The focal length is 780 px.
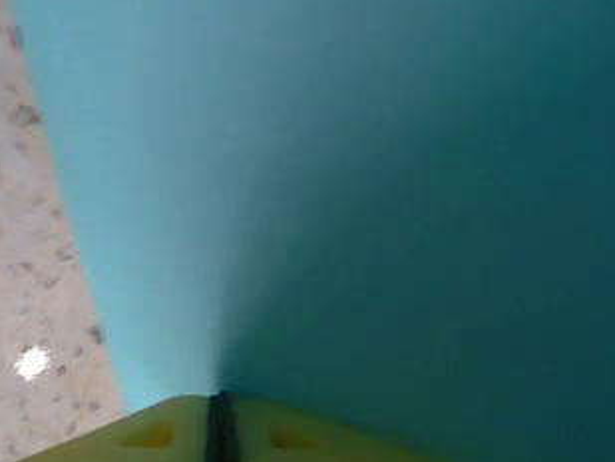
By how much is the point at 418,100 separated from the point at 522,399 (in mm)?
31

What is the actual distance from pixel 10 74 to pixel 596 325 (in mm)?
83

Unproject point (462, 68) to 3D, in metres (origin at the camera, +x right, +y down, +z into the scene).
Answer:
(0.014, -0.014, 0.070)

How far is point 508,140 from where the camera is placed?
0.07 m

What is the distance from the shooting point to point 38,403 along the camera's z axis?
14.4cm

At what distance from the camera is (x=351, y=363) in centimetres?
9.2

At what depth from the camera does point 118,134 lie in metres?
0.10

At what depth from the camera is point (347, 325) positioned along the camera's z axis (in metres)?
0.09

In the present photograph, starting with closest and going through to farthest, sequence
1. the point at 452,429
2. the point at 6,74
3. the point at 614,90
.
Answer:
the point at 614,90 < the point at 452,429 < the point at 6,74

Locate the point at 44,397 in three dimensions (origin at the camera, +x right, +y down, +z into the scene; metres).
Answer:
(-0.048, 0.030, 0.142)

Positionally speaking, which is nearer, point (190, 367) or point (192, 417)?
point (192, 417)

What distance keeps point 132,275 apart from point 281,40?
1.81 inches

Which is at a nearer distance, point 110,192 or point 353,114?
point 353,114

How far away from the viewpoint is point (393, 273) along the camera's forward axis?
0.273 feet

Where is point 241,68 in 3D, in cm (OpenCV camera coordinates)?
(-0.7, -1.7, 8.2)

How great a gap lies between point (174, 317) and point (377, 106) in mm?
46

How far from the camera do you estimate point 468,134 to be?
2.84 inches

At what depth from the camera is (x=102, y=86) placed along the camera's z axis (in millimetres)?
96

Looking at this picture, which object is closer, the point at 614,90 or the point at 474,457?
the point at 614,90

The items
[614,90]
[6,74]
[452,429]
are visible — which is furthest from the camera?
[6,74]

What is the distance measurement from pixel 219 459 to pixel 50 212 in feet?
0.18

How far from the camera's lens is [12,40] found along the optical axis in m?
0.10
